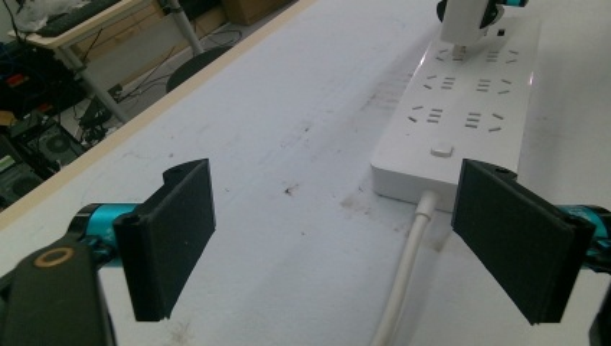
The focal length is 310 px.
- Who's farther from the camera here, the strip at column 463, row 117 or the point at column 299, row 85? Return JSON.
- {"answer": "point at column 299, row 85"}
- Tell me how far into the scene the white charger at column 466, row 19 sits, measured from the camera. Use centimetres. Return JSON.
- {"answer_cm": 23.7}
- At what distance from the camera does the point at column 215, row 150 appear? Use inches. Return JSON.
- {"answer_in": 12.6}
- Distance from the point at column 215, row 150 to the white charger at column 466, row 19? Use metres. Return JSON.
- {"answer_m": 0.249}
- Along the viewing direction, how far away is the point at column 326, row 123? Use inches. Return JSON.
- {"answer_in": 12.0}
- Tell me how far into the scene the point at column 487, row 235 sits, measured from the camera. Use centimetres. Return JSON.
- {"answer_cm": 8.9}
